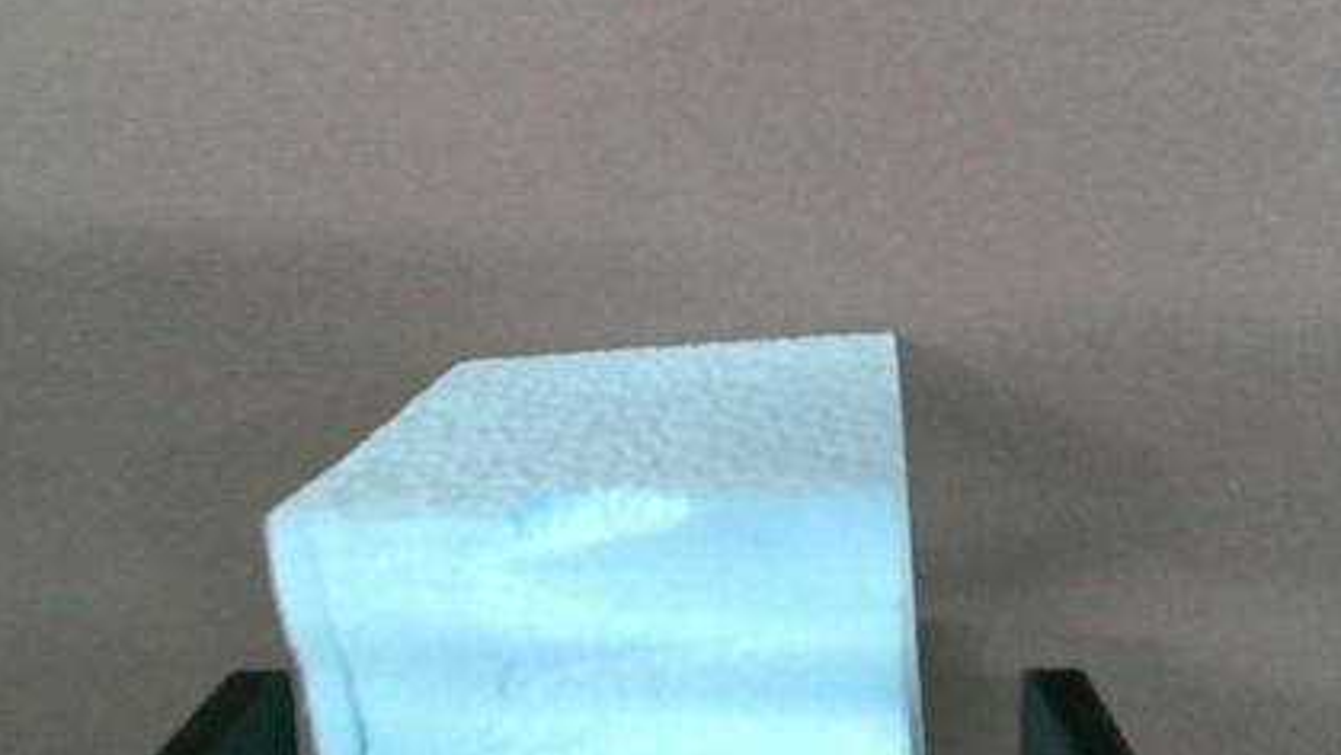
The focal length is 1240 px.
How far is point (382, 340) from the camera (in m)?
0.170
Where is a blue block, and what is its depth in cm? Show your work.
Location: (596, 599)
Opposite edges: (312, 722), (916, 685)
Apparent size = √((916 - 312)² + (722 - 685)²) = 605 px
Actual size ≈ 5.4 cm
Distance = focal length · actual size / apparent size = 1240 · 5.4 / 605 = 11.1 cm
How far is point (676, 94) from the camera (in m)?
0.161
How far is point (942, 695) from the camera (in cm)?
17.3
